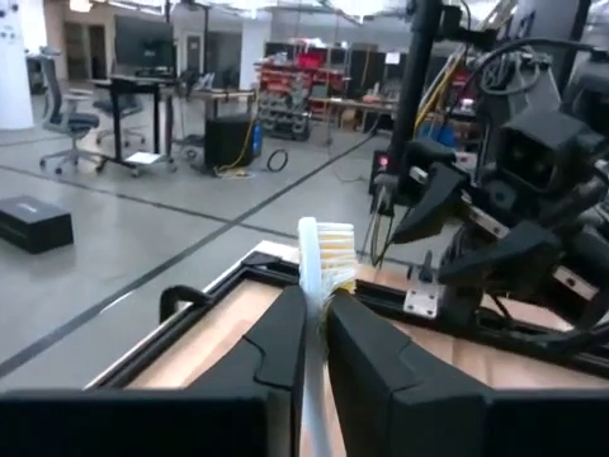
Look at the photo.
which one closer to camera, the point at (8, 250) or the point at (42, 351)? I'd say the point at (42, 351).
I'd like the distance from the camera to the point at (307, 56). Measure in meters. 5.55 meters from the camera.
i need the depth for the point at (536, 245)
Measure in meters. It's about 0.28 meters away.
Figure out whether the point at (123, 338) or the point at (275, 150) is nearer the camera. It's the point at (123, 338).
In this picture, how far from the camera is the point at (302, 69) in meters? The camera is 5.57 meters from the point at (302, 69).
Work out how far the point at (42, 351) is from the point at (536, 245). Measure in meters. About 1.93 meters, straight-line.
